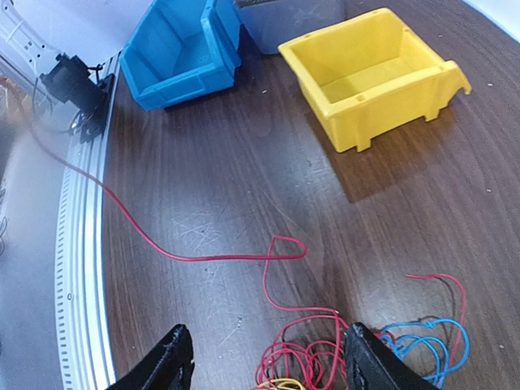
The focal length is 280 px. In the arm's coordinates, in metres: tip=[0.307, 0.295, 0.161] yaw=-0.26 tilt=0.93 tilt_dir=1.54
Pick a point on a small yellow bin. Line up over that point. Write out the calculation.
Small yellow bin: at (370, 77)
Going straight down, the gripper lands at: (317, 330)
Error right in the image ~ 0.097 m
Error up in the image ~ 0.272 m
Image right, in the arm's axes = (cos(yaw), sin(yaw)) = (cos(-0.26), sin(-0.26)) = (0.966, -0.257)
Image up, in the arm's axes = (-sin(yaw), cos(yaw)) = (0.257, 0.966)
Move = error right * image right + error up * image up = 0.097 * (0.966, -0.257) + 0.272 * (0.257, 0.966) = (0.164, 0.238) m
New position = tip + move = (0.307, 0.295) + (0.164, 0.238) = (0.471, 0.533) m
Length of the move = sqrt(0.164**2 + 0.238**2) = 0.289 m
Lined up before moving (within 0.02 m)? 0.289 >= 0.02, so no
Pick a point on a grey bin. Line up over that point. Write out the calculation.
Grey bin: at (273, 22)
Going straight down, the gripper lands at: (317, 330)
Error right in the image ~ -0.008 m
Error up in the image ~ 0.349 m
Image right, in the arm's axes = (cos(yaw), sin(yaw)) = (cos(-0.26), sin(-0.26)) = (0.966, -0.257)
Image up, in the arm's axes = (-sin(yaw), cos(yaw)) = (0.257, 0.966)
Move = error right * image right + error up * image up = -0.008 * (0.966, -0.257) + 0.349 * (0.257, 0.966) = (0.082, 0.339) m
New position = tip + move = (0.307, 0.295) + (0.082, 0.339) = (0.389, 0.634) m
Length of the move = sqrt(0.082**2 + 0.339**2) = 0.349 m
Lined up before moving (within 0.02 m)? 0.349 >= 0.02, so no
